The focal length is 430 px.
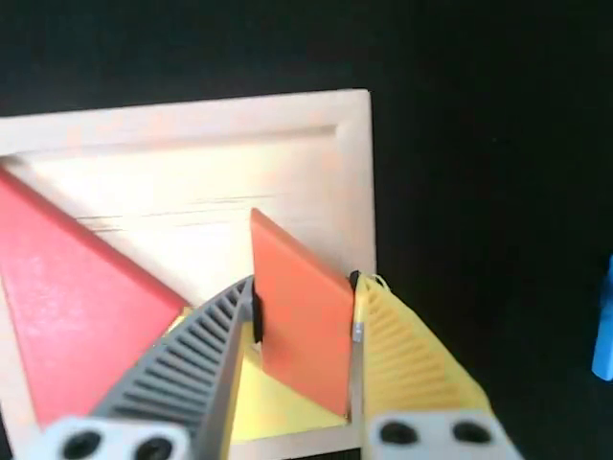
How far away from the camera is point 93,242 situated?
12.8 cm

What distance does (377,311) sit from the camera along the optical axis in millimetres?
110

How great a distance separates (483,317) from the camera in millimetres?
155

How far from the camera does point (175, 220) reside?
133mm

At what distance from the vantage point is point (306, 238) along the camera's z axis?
139mm

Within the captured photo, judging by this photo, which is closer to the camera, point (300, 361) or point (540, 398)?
point (300, 361)

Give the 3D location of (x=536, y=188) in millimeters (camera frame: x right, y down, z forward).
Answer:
(81, -12, 147)

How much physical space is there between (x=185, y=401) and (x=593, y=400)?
0.544 feet

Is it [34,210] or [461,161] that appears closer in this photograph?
[34,210]

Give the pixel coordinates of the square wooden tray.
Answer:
[354, 105]

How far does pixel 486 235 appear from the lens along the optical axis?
149mm

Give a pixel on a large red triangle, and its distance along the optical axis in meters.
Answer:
[77,307], 0.128 meters

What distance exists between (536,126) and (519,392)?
9.7cm

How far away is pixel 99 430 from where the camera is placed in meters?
0.071

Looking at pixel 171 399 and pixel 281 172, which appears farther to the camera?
pixel 281 172

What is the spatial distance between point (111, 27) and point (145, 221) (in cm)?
5.5

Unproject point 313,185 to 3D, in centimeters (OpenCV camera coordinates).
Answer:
(0.5, -1.2, 13.6)

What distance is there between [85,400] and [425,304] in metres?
0.114

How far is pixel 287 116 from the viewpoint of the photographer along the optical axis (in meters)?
0.129
